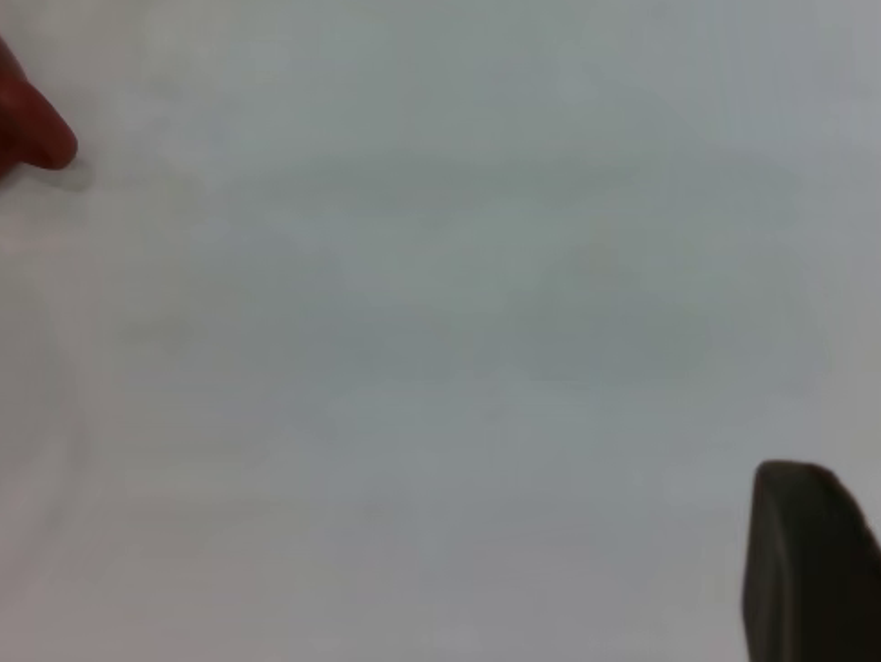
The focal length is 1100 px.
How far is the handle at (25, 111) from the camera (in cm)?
49.8
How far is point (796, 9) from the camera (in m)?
0.615
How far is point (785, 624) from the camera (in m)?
0.094
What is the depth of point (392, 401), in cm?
50.0
